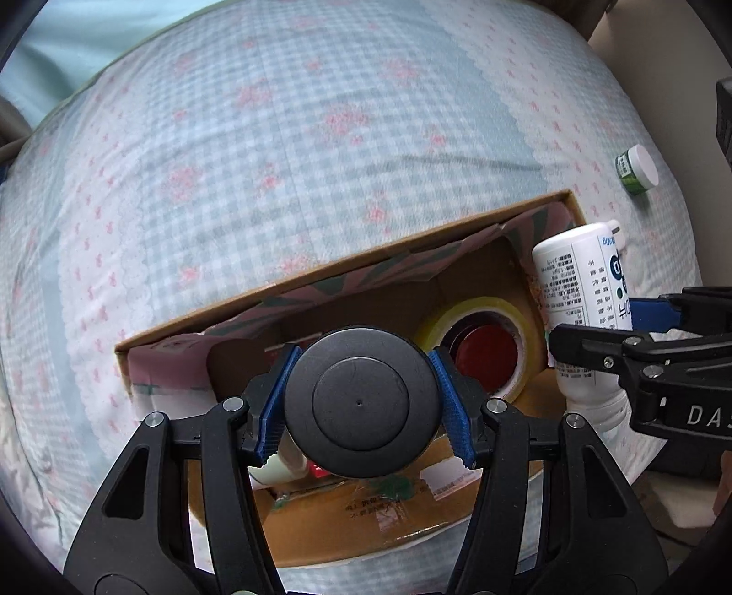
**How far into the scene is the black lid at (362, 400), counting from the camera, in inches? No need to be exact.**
3 inches

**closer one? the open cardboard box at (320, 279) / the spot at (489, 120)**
the open cardboard box at (320, 279)

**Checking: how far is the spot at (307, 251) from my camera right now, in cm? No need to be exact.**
22 centimetres

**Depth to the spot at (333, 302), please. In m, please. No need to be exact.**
0.22 metres

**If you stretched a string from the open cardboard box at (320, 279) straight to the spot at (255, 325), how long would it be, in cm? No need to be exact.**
8 centimetres

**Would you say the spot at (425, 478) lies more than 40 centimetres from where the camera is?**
no

